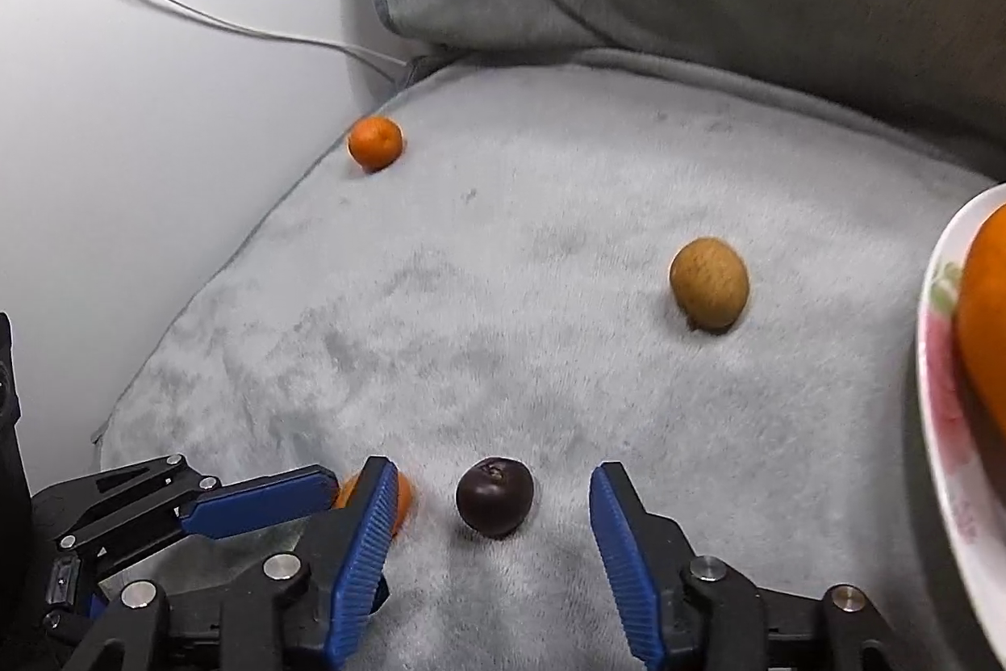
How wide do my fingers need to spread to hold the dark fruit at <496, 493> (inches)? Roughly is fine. It's about 1in across.
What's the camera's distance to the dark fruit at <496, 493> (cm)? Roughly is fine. 14cm, roughly.
